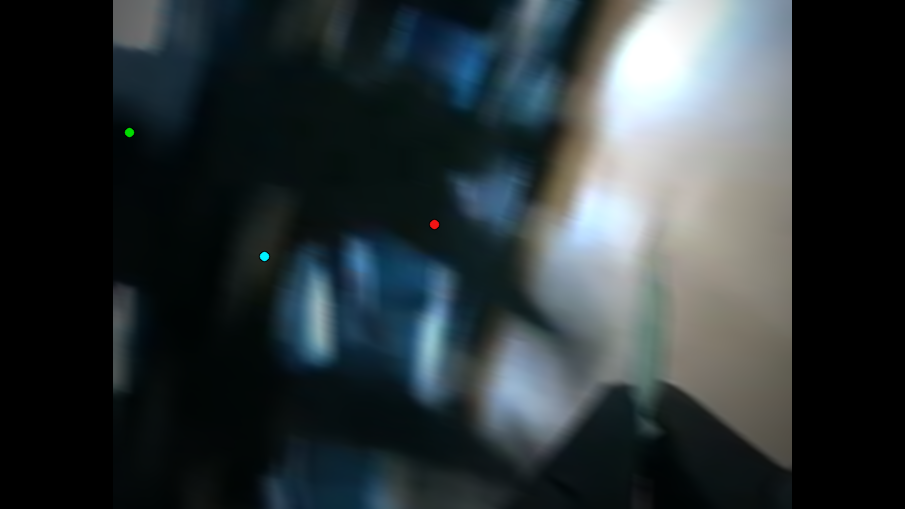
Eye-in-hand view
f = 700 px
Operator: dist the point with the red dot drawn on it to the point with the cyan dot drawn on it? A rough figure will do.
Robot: Around 0.04 metres
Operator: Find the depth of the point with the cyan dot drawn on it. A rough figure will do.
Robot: Around 0.15 metres
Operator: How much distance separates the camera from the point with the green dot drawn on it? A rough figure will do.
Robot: Around 0.15 metres
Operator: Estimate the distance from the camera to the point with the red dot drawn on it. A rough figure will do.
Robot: Around 0.16 metres
